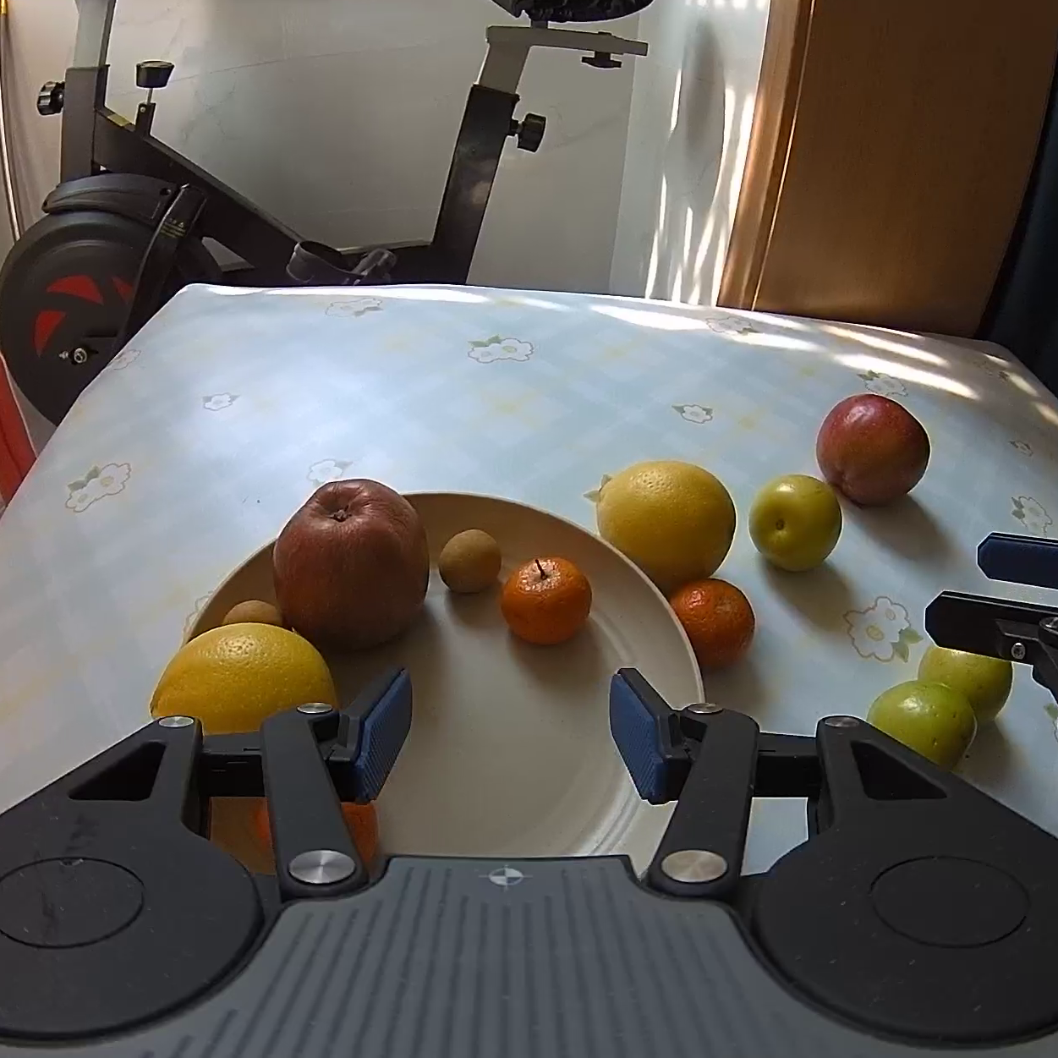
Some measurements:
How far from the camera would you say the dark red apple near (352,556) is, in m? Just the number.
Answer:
0.220
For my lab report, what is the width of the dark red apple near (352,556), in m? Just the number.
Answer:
0.060
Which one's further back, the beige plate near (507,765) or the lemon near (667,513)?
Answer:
lemon
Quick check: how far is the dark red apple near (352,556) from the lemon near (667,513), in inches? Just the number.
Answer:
5.1
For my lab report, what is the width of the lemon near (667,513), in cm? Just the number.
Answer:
5.9
